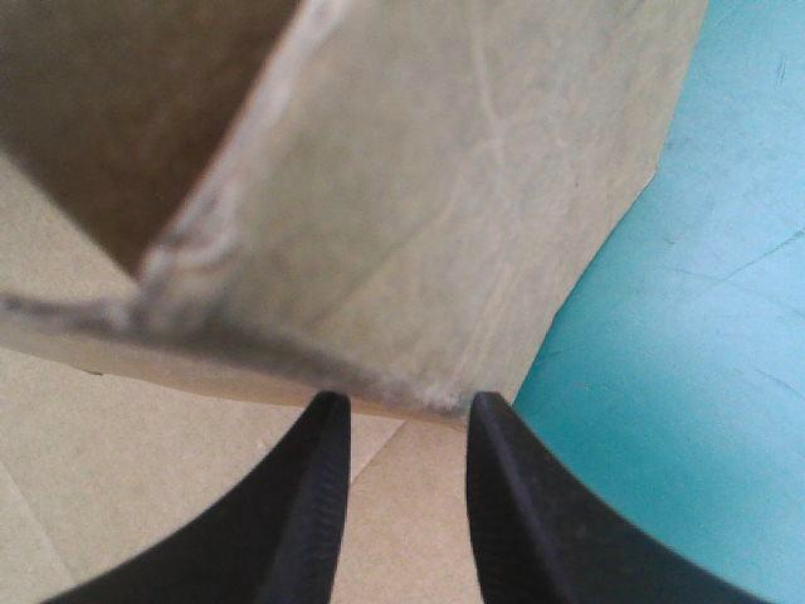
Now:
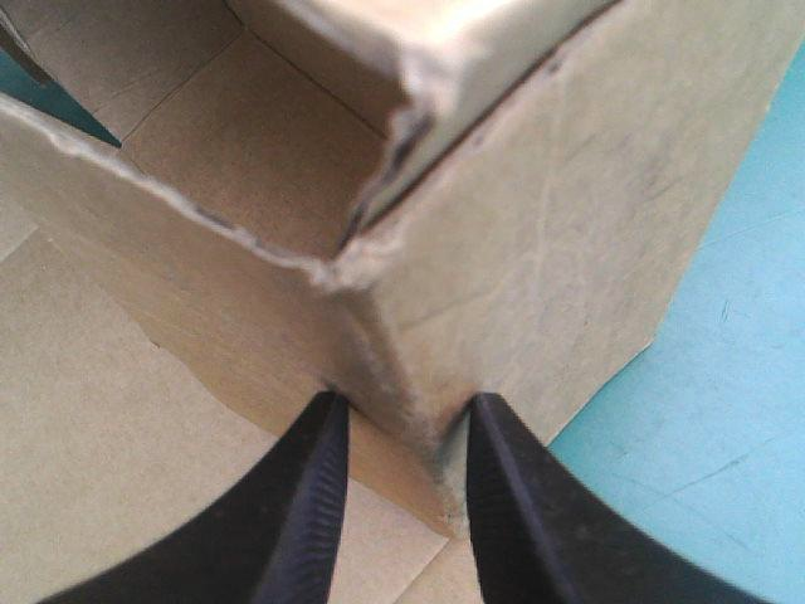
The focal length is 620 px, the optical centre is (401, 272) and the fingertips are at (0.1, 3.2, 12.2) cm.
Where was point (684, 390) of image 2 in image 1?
[735, 166]
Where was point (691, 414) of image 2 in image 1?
[746, 190]
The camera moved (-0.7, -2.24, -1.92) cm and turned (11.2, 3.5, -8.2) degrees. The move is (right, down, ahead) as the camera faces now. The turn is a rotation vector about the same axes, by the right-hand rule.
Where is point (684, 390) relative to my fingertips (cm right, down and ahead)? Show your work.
In image 1: (735, 166)
Lens distortion: small
With the camera's turn undone = (735, 166) rotated by (-11.2, -3.5, 8.2) degrees = (688, 333)
Disparity in y = 333 - 390 = -57 px
Pixels from centre = 333 - 272 = 61 px
Depth = (focal length · move down - pixels from centre · move ahead) / disparity = (620 · (-2.24) - 61 · (-1.92)) / (-57) = (-1388.8 - (-117.12)) / (-57) = -1271.68 / (-57) = 22.3 cm
Right of the camera = (x - centre x) · depth / focal length = (684 - 401) · 22.3 / 620 = 10.2 cm
Down from the camera = (y - centre y) · depth / focal length = (390 - 272) · 22.3 / 620 = 4.2 cm
Offset = (right, down, depth) - fingertips = (10.2, 4.2, 22.3) - (0.1, 3.2, 12.2) = (10.1, 1.0, 10.1) cm
Would closing now pinch that exact spot? no
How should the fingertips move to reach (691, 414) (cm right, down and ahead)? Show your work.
In image 1: (746, 190)
Lens distortion: small
With the camera's turn undone = (746, 190) rotated by (-11.2, -3.5, 8.2) degrees = (698, 358)
Disparity in y = 358 - 414 = -56 px
Pixels from centre = 358 - 272 = 86 px
Depth = (focal length · move down - pixels from centre · move ahead) / disparity = (620 · (-2.24) - 86 · (-1.92)) / (-56) = (-1388.8 - (-165.12)) / (-56) = -1223.68 / (-56) = 21.9 cm
Right of the camera = (x - centre x) · depth / focal length = (691 - 401) · 21.9 / 620 = 10.2 cm
Down from the camera = (y - centre y) · depth / focal length = (414 - 272) · 21.9 / 620 = 5.0 cm
Offset = (right, down, depth) - fingertips = (10.2, 5.0, 21.9) - (0.1, 3.2, 12.2) = (10.1, 1.8, 9.7) cm
Would closing now pinch that exact spot? no
